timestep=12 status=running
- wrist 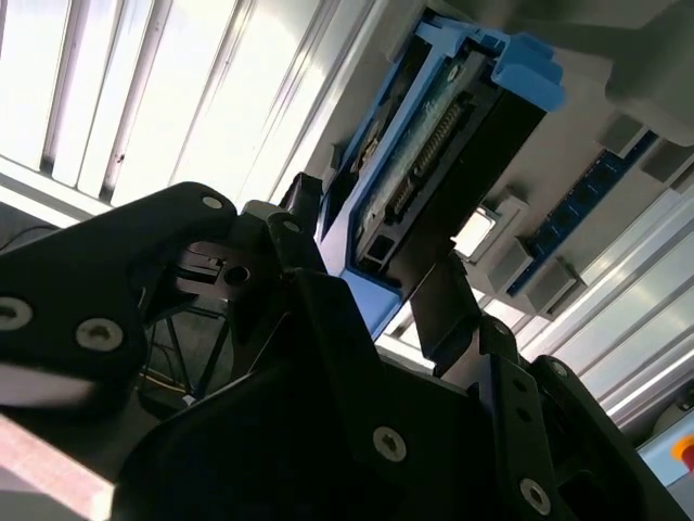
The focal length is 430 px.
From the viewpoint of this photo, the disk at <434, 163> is 11.7 centimeters away.
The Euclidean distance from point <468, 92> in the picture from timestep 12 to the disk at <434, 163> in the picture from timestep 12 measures 2.0 centimeters.
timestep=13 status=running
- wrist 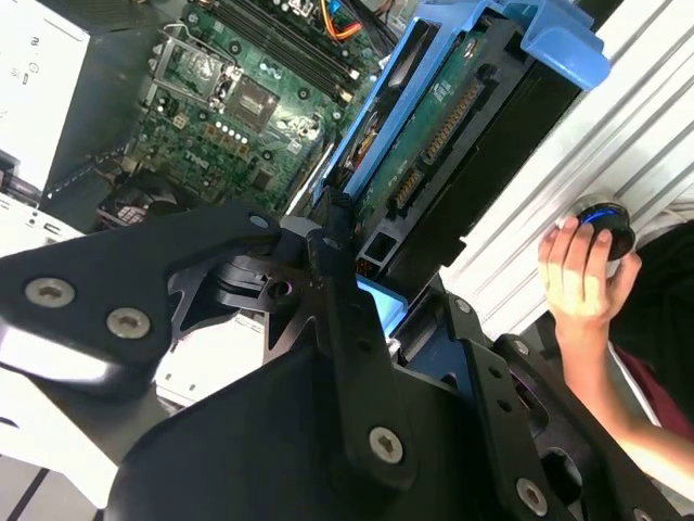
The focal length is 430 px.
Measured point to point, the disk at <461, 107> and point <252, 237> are 6.2 centimeters apart.
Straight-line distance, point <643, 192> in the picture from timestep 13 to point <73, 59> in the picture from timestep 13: 56.0 centimeters.
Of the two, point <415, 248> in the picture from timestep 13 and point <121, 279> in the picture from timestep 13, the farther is point <415, 248> in the picture from timestep 13.
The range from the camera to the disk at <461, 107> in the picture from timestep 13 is 11.0 centimeters.
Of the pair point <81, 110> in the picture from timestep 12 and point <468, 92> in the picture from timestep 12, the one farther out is point <81, 110> in the picture from timestep 12.
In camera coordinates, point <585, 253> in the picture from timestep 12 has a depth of 30.1 centimeters.
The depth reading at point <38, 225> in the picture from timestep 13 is 32.9 centimeters.
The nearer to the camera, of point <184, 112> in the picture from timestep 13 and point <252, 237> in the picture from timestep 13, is point <252, 237> in the picture from timestep 13.
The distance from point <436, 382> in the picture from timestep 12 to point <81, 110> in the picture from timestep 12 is 28.1 centimeters.
